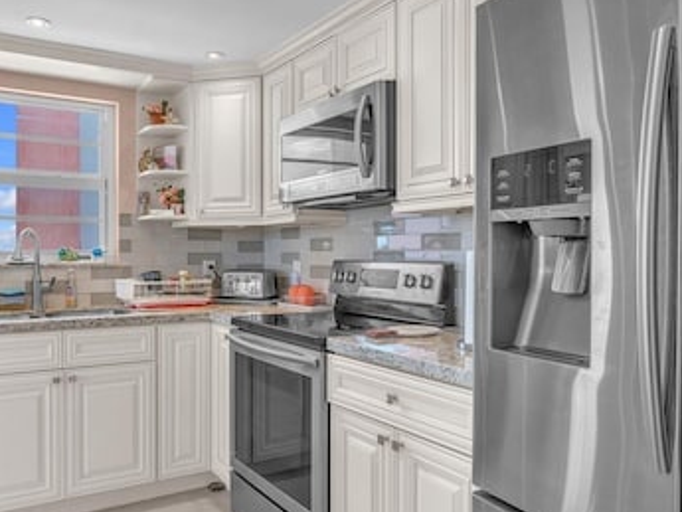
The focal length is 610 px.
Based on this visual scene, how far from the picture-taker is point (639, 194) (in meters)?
1.08

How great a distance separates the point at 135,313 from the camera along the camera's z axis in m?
2.98

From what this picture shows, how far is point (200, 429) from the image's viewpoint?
3088 mm

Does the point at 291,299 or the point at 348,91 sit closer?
the point at 348,91

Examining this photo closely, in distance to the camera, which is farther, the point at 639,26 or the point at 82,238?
the point at 82,238

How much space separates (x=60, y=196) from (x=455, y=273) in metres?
2.36

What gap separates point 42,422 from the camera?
2646mm

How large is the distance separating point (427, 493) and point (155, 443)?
5.54 ft

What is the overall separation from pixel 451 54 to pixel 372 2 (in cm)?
56

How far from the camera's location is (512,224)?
4.66ft

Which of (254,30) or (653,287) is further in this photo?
(254,30)

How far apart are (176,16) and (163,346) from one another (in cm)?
157

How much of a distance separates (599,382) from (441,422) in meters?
0.60

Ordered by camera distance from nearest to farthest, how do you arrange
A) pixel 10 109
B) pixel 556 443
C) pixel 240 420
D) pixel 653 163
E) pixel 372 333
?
pixel 653 163 < pixel 556 443 < pixel 372 333 < pixel 240 420 < pixel 10 109

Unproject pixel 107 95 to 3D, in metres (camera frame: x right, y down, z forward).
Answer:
(-1.41, -0.97, 3.56)

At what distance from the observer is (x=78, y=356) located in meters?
2.73

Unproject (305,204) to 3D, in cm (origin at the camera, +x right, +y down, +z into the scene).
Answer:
(-18, -25, 298)

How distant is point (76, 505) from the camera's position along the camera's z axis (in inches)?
109

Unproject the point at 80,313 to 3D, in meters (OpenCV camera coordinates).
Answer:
(-1.39, 0.30, 3.13)

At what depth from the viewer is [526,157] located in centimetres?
133

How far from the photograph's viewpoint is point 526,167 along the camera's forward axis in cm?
133

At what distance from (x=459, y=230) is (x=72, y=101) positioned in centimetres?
240

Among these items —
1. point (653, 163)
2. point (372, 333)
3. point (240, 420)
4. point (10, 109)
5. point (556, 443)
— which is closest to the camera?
point (653, 163)
